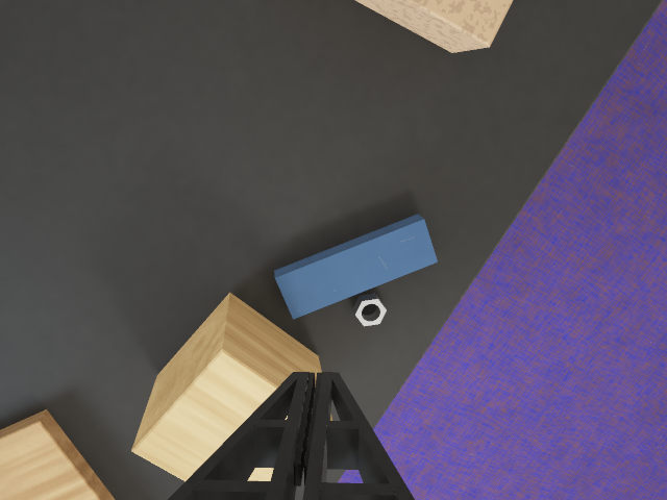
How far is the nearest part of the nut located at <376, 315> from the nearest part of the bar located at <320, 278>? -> 0.5 centimetres
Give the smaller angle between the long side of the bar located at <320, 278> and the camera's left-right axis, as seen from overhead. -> 20°
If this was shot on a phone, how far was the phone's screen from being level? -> 20°
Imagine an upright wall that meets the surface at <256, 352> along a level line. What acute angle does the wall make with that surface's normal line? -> 90°
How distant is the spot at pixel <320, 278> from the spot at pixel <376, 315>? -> 3.5 centimetres
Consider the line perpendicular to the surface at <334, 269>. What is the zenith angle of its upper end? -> 0°
